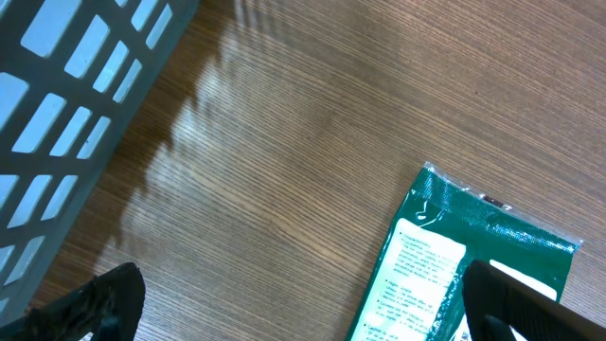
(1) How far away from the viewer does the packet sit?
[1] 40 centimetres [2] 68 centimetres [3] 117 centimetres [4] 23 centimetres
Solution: 4
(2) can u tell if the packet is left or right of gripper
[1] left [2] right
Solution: 2
